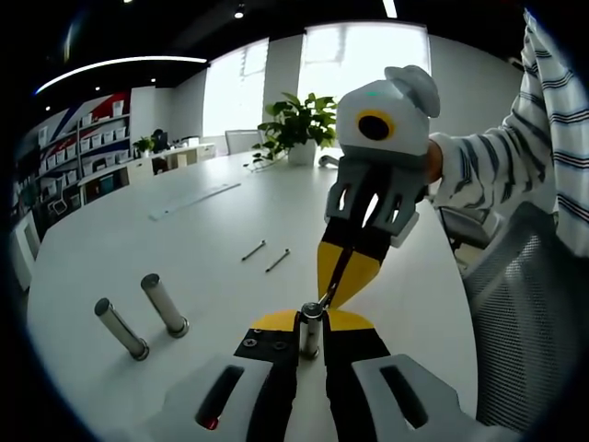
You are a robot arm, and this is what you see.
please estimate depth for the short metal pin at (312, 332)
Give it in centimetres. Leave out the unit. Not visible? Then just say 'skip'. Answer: 11.7
